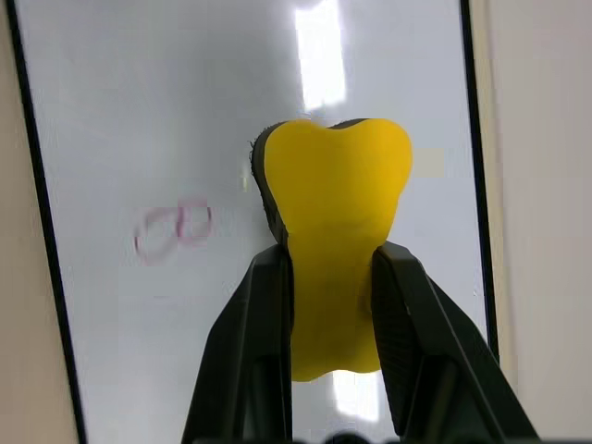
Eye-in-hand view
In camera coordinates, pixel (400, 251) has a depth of 8.6 cm.
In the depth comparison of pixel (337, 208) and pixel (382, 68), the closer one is pixel (337, 208).
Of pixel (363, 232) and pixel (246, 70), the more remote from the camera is pixel (246, 70).
